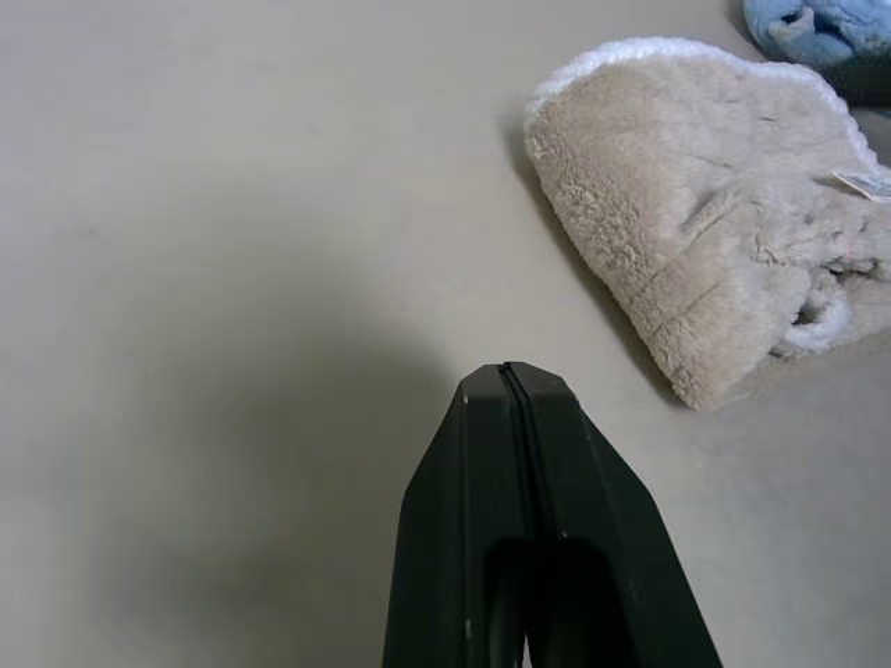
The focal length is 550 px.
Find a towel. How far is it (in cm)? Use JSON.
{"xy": [695, 209], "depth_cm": 14.5}
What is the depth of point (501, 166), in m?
0.187
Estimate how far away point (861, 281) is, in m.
0.150
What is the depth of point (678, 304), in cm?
14.3
